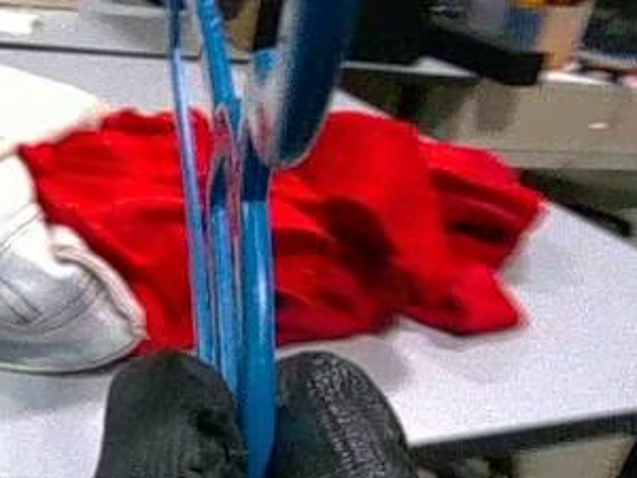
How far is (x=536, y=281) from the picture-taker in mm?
579

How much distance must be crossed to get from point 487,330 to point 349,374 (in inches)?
16.10

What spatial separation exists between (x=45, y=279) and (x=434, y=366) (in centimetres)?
20.1

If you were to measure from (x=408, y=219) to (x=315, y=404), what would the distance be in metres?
0.359

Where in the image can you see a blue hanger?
(234, 213)

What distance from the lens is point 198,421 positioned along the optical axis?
7.2 cm

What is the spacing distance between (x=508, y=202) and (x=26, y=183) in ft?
0.988

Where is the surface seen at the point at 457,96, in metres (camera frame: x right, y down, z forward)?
(0.182, -0.187, 1.230)

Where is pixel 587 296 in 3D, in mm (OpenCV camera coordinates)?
(167, 38, 575)

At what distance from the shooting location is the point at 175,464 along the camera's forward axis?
0.212 ft

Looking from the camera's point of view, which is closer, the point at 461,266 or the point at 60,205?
the point at 60,205

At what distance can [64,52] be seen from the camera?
35.84 inches

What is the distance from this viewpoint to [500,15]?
50.03 inches

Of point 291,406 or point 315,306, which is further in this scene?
point 315,306

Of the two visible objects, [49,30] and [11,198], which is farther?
[49,30]

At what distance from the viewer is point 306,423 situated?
0.076 meters

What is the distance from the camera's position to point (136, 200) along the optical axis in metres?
0.389

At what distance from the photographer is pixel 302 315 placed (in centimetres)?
41.1
